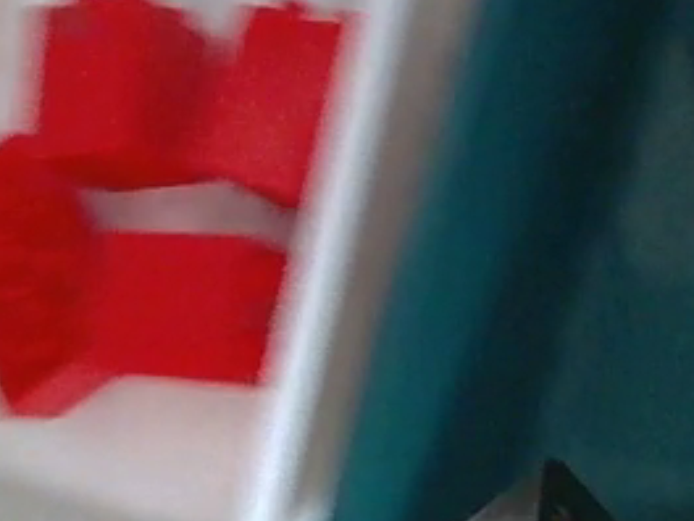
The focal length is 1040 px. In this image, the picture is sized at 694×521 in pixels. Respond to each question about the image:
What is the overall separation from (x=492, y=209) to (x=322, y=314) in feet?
0.12

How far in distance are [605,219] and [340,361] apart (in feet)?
0.23

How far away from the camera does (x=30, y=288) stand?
10.21 inches

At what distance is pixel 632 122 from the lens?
21.4 centimetres

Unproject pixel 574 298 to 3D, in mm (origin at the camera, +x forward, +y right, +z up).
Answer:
(213, 48, -8)

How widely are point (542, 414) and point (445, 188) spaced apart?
6.6cm

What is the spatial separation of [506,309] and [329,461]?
44 mm

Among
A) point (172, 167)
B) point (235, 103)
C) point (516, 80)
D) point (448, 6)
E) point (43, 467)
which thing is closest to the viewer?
point (516, 80)

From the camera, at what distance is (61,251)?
0.844ft

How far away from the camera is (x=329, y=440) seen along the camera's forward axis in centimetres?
17.8

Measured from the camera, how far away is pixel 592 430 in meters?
0.21

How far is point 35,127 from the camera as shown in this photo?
0.831 ft

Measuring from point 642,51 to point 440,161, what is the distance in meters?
0.07

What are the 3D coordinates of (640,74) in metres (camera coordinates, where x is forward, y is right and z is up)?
(0.214, 0.062, 0.039)

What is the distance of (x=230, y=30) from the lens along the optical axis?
0.891ft

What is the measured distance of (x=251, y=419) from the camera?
0.25 metres

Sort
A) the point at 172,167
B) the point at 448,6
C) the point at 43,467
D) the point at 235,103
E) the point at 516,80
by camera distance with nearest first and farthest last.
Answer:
the point at 516,80 → the point at 448,6 → the point at 235,103 → the point at 172,167 → the point at 43,467

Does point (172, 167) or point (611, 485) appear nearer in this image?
point (611, 485)

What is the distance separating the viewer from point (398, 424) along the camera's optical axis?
0.17 meters

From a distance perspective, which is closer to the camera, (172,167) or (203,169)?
(203,169)

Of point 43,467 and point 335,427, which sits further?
point 43,467

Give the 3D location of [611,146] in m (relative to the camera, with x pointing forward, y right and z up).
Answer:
(0.213, 0.056, 0.024)

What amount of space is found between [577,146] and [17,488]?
0.17 meters
